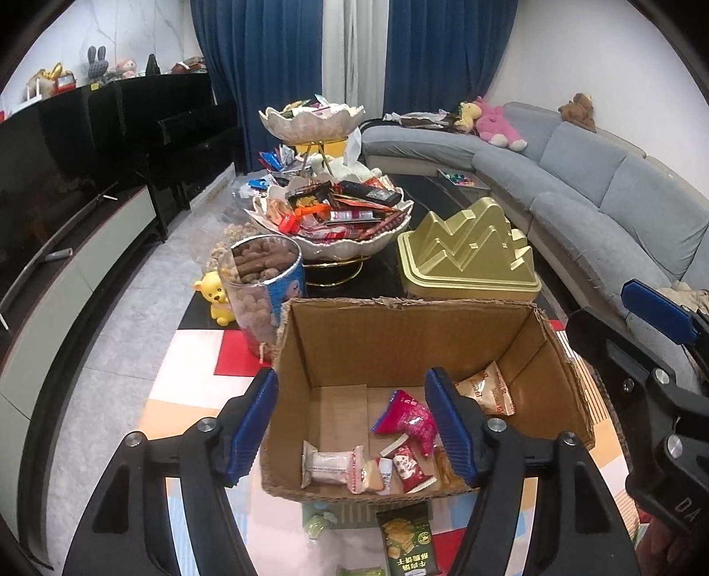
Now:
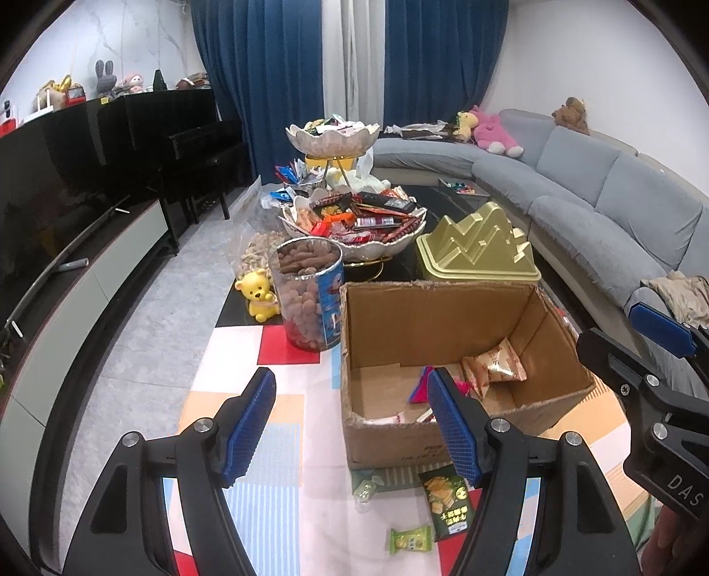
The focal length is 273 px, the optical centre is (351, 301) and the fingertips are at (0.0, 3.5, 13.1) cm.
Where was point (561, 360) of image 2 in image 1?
[557, 398]
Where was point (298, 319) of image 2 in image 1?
[253, 329]
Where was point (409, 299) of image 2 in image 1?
[371, 318]
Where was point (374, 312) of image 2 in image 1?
[328, 331]
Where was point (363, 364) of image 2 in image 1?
[323, 383]
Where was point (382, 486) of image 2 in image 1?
[335, 523]
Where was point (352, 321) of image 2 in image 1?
[302, 340]
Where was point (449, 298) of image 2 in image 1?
[424, 319]
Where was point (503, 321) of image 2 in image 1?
[492, 344]
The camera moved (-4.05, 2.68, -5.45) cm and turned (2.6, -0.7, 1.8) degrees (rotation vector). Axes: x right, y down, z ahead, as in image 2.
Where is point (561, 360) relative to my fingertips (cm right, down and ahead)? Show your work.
Match in image 1: (557, 398)
Lens distortion: too large to triangulate
Depth by eye ≈ 22.3 cm
Right of the camera ≈ 22.5 cm
Down from the camera ≈ 6.3 cm
Offset = (right, down, depth) - fingertips = (22.5, 6.3, 22.3) - (0.0, 3.5, 13.1) = (22.5, 2.8, 9.2) cm
Between the fingers? no
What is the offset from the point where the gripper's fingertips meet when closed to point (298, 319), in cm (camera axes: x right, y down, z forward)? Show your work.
Match in image 1: (253, 329)
Lens distortion: too large to triangulate
Depth by eye ≈ 36.1 cm
Right of the camera = (x - centre x) * depth / focal length = (298 - 351) * 36.1 / 273 = -7.0 cm
Down from the camera = (y - centre y) * depth / focal length = (319 - 301) * 36.1 / 273 = 2.4 cm
Offset = (right, down, depth) - fingertips = (-7.0, 2.4, 36.1) - (0.0, 3.5, 13.1) = (-7.0, -1.1, 23.0) cm
Between the fingers? no
